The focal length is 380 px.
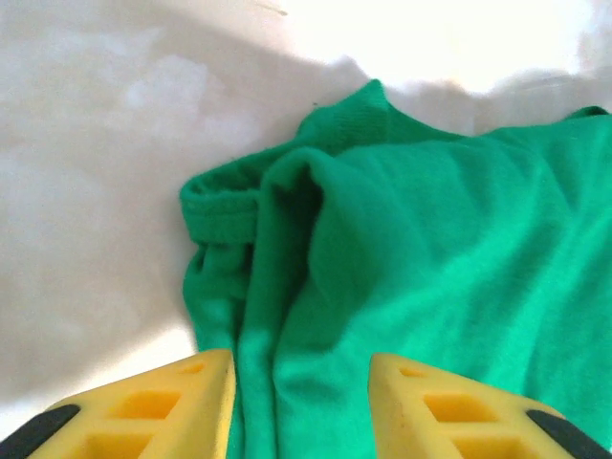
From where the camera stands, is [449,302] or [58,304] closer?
[58,304]

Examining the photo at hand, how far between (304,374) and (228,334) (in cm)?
2.3

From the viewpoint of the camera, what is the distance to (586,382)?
0.16 meters

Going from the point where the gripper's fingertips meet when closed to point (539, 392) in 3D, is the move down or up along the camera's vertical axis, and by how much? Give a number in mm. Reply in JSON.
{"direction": "down", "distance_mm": 35}

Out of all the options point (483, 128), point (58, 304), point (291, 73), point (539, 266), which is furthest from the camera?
point (483, 128)

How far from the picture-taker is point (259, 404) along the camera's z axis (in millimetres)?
102

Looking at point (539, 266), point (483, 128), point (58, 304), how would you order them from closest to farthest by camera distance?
1. point (58, 304)
2. point (539, 266)
3. point (483, 128)

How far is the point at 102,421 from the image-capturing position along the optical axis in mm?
60

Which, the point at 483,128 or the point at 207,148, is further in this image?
the point at 483,128

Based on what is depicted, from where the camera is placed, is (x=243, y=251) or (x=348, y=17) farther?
(x=348, y=17)

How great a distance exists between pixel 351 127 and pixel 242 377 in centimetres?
7.6

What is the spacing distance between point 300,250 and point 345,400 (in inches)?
1.86

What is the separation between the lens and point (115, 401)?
0.220 ft

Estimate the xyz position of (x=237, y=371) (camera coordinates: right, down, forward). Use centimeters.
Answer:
(-1.7, 3.7, 10.0)

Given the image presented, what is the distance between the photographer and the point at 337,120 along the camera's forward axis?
0.353ft

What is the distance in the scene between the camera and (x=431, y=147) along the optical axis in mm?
111

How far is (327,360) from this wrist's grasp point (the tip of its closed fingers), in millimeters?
8

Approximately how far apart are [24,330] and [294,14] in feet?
0.36

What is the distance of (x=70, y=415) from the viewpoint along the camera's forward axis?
62 millimetres

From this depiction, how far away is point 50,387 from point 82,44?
0.265 ft

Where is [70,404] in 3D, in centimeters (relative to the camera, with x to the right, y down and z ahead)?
(-4.0, 3.0, 6.6)

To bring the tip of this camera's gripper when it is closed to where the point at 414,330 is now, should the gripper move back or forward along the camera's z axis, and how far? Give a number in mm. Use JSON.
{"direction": "forward", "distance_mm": 28}

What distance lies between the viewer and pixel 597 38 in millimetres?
211

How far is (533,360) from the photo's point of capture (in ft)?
0.53

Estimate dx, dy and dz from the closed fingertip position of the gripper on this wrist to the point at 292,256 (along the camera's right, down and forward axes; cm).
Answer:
(-0.3, -2.8, 0.0)

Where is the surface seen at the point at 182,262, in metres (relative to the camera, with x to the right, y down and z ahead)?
(-0.032, 0.008, 0.103)

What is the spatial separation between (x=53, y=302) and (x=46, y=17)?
6.3 centimetres
